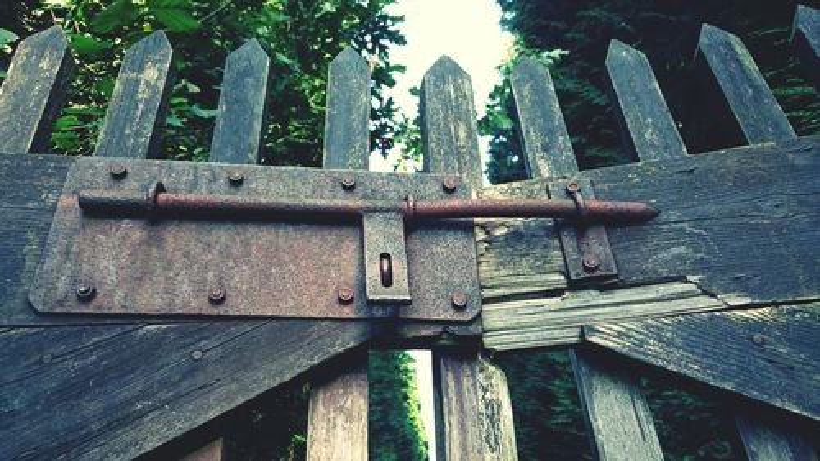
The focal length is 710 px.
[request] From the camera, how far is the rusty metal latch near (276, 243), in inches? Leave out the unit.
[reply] 19.5
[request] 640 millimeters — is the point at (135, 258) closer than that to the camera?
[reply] Yes
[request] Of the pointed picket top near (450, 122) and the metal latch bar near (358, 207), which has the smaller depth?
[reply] metal latch bar
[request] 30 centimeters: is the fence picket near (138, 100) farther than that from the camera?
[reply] Yes
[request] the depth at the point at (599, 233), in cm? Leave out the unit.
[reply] 52.4
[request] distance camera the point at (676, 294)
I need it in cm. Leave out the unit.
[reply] 50.6
